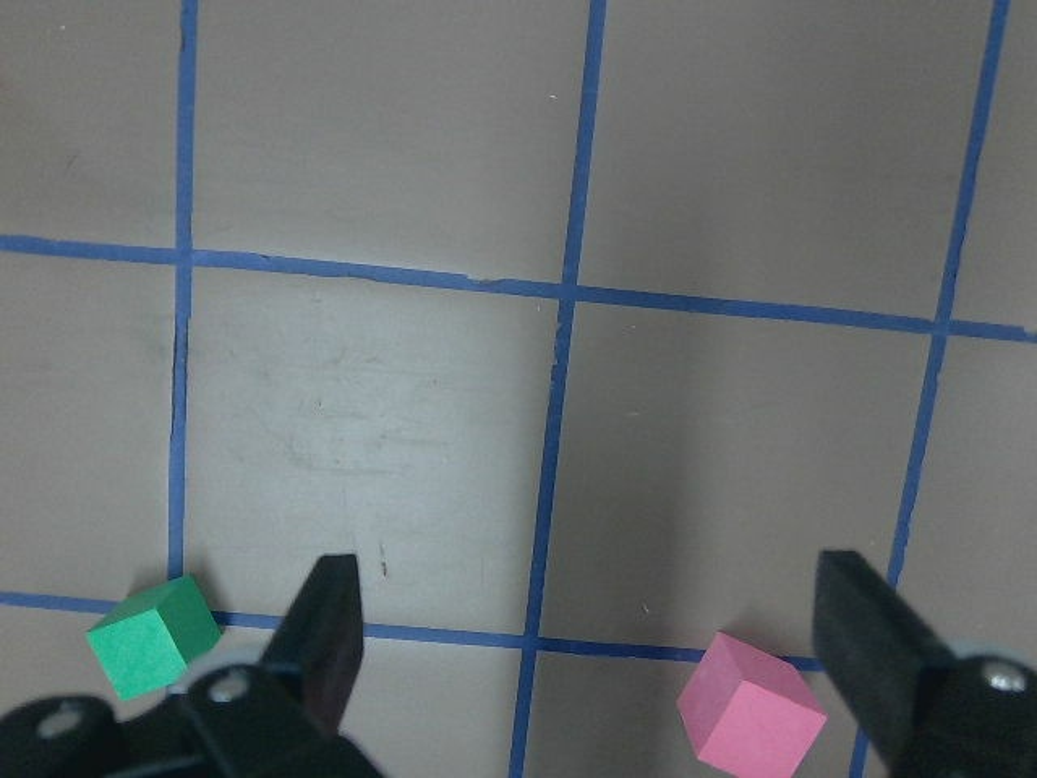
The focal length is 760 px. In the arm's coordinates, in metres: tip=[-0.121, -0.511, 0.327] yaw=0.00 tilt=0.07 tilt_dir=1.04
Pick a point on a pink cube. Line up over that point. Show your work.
Pink cube: at (754, 717)
Spot straight below the gripper: (542, 375)
Gap right in the picture ~ 0.126 m
Gap up in the picture ~ -0.206 m
Picture right, in the arm's axes = (cos(yaw), sin(yaw)) = (cos(0.00), sin(0.00)) = (1.000, 0.000)
Picture up, in the arm's axes = (-sin(yaw), cos(yaw)) = (0.000, 1.000)
Move = gap right * picture right + gap up * picture up = 0.126 * (1.000, 0.000) + (-0.206) * (0.000, 1.000) = (0.126, -0.206) m
New position = tip + move = (-0.121, -0.511) + (0.126, -0.206) = (0.005, -0.717) m
Length of the move = sqrt(0.126**2 + (-0.206)**2) = 0.241 m
Already lined up (within 0.02 m)? 0.241 >= 0.02, so no
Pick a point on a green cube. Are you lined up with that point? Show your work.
Green cube: at (159, 628)
Spot straight below the gripper: (542, 375)
Gap right in the picture ~ -0.230 m
Gap up in the picture ~ -0.142 m
Picture right, in the arm's axes = (cos(yaw), sin(yaw)) = (cos(0.00), sin(0.00)) = (1.000, 0.000)
Picture up, in the arm's axes = (-sin(yaw), cos(yaw)) = (0.000, 1.000)
Move = gap right * picture right + gap up * picture up = -0.230 * (1.000, 0.000) + (-0.142) * (0.000, 1.000) = (-0.230, -0.142) m
New position = tip + move = (-0.121, -0.511) + (-0.230, -0.142) = (-0.351, -0.653) m
Length of the move = sqrt((-0.230)**2 + (-0.142)**2) = 0.270 m
Lined up (within 0.02 m)? 0.270 >= 0.02, so no
